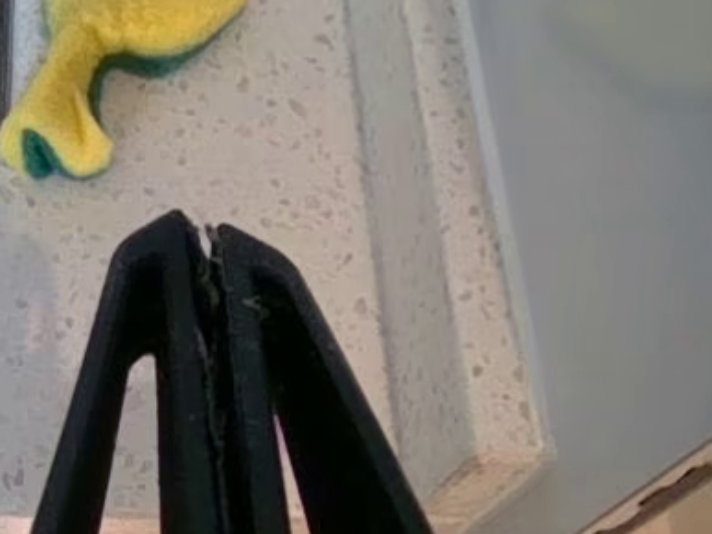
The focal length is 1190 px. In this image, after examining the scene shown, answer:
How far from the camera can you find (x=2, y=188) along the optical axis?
32.0 cm

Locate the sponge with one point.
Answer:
(114, 21)

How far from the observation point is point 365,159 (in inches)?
14.14

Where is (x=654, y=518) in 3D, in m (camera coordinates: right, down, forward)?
(0.058, 0.052, 0.258)

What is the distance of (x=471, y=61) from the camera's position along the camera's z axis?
0.328m

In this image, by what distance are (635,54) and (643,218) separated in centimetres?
3.3

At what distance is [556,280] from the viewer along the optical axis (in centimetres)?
28.2

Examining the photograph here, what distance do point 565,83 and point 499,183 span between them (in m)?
0.036

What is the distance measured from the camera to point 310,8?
0.382 metres

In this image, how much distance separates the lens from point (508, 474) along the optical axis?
279 mm

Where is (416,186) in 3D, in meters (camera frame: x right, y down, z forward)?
(0.014, -0.021, 0.321)

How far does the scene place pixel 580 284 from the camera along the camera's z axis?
274 mm

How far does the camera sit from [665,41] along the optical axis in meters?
0.248

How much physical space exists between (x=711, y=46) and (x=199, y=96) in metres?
0.163
